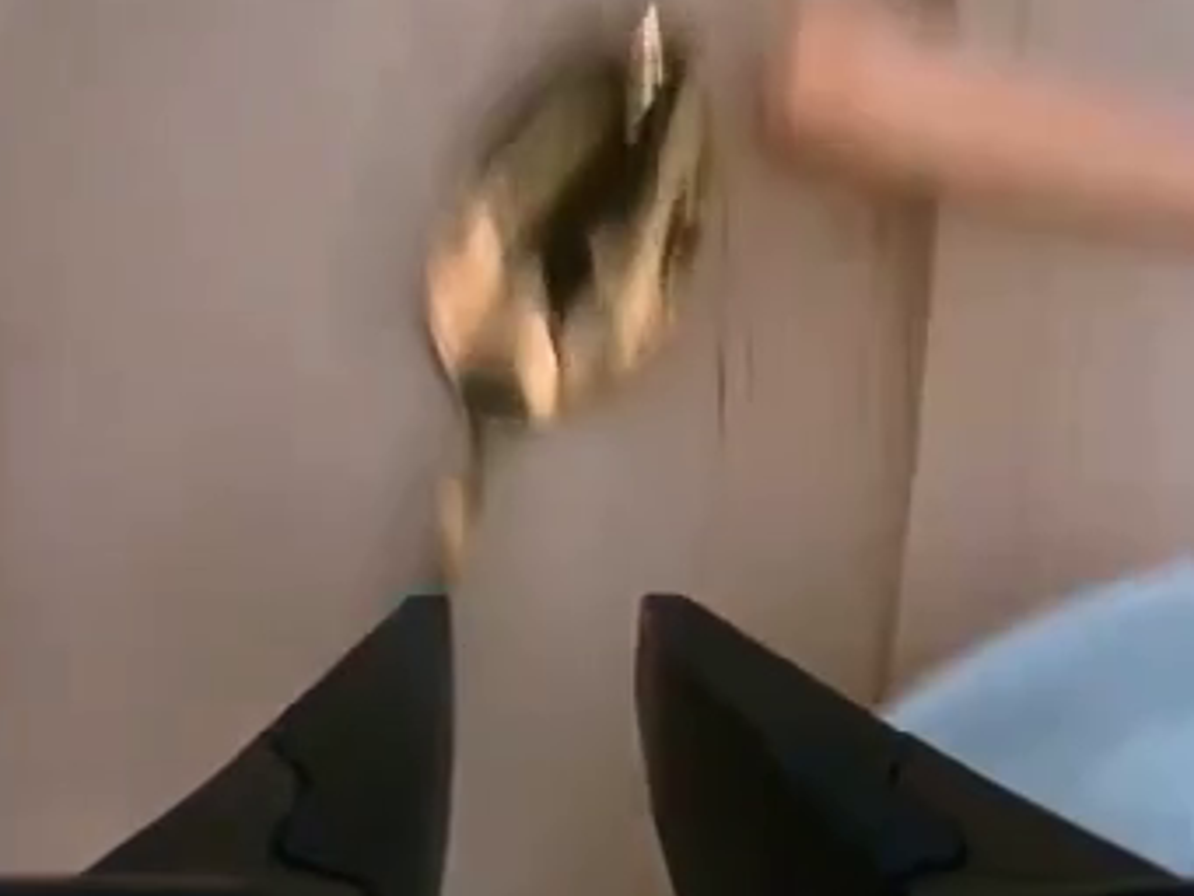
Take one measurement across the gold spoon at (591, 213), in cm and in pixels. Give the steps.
Actual size ≈ 7.8 cm
Edge pixels: (438, 498), (685, 38)
Size in pixels = √((685 - 438)² + (498 - 38)²) = 522 px
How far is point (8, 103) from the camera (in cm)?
15.3
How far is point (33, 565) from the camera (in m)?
0.148
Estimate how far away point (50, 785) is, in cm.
14.5
